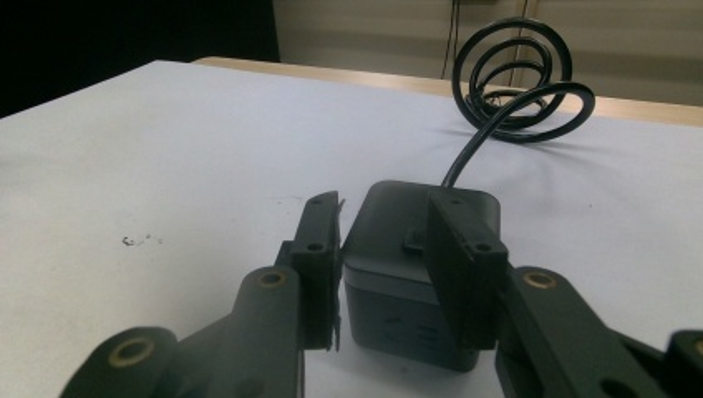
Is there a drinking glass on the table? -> No, there isn't one.
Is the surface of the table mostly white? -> Yes, mostly white.
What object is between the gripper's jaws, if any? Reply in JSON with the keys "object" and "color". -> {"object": "cube-shaped block with a cable", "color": "dark grey"}
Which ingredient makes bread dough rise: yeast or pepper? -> Yeast.
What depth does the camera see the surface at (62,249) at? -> 0.243 m
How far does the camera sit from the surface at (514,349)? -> 0.068 m
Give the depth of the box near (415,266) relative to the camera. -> 0.133 m
